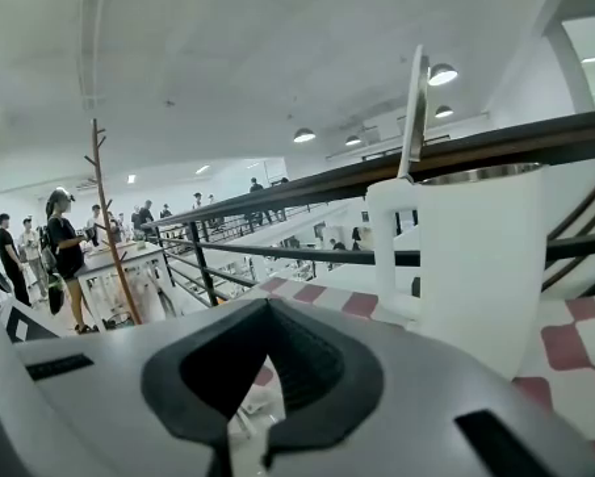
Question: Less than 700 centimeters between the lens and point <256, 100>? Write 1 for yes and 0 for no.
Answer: 1

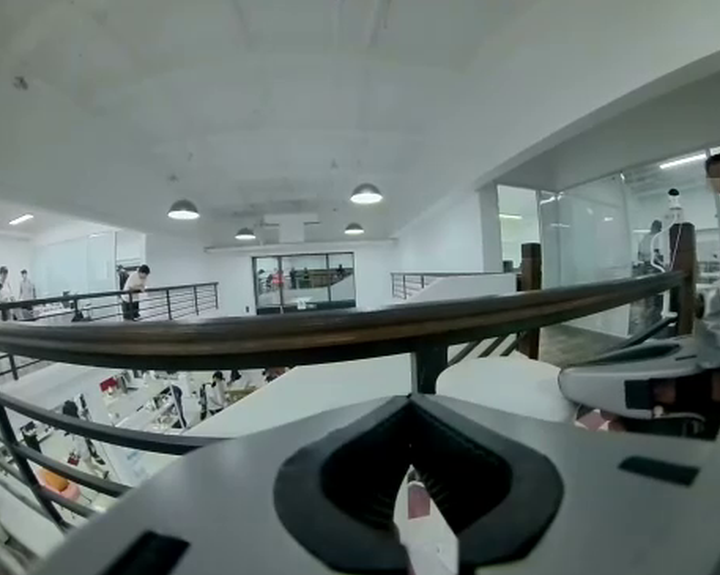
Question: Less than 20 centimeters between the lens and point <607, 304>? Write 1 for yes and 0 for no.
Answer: 0

